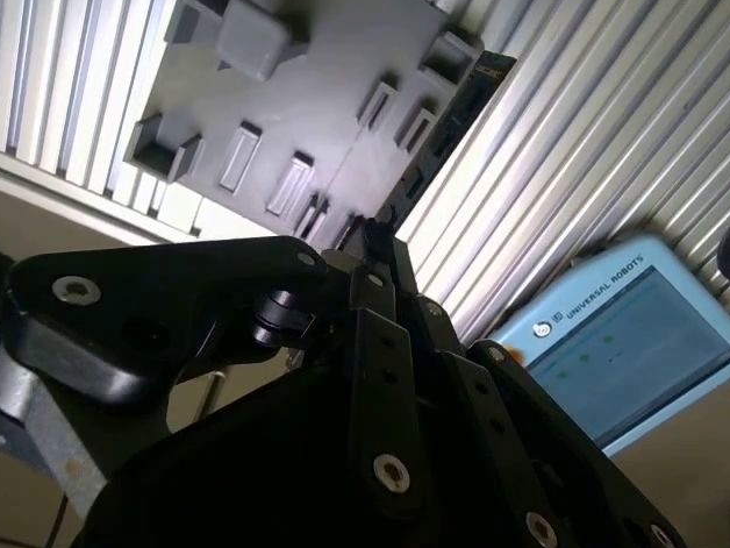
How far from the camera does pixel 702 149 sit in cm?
38.1

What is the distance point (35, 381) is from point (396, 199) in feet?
0.399

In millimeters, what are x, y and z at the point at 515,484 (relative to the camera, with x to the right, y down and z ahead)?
(23, 32, 69)

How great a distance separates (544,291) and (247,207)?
0.891ft

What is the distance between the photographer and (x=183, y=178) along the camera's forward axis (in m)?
0.382

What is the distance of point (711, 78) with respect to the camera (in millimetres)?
353

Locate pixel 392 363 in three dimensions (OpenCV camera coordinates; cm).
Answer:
(0.5, 1.7, 8.6)

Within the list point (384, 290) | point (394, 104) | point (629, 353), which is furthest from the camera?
point (629, 353)

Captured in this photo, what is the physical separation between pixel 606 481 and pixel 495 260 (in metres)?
0.359

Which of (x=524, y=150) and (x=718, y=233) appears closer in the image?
(x=524, y=150)

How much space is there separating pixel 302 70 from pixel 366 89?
5.0 cm

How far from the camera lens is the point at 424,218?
41.0 cm

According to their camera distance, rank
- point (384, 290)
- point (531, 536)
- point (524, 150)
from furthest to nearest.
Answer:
point (524, 150) → point (384, 290) → point (531, 536)

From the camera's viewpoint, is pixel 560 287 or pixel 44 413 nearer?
pixel 44 413

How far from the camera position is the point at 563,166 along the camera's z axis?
38.8cm

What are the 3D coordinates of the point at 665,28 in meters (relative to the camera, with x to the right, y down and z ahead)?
(0.222, -0.181, 0.336)

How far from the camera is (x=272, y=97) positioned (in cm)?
35.2

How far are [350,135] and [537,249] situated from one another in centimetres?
20.1

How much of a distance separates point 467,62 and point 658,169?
0.197 m

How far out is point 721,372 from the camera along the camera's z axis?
0.457 metres

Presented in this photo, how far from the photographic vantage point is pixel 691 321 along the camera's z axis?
0.428 meters

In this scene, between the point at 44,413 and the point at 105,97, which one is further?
the point at 105,97

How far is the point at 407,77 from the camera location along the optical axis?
346 mm
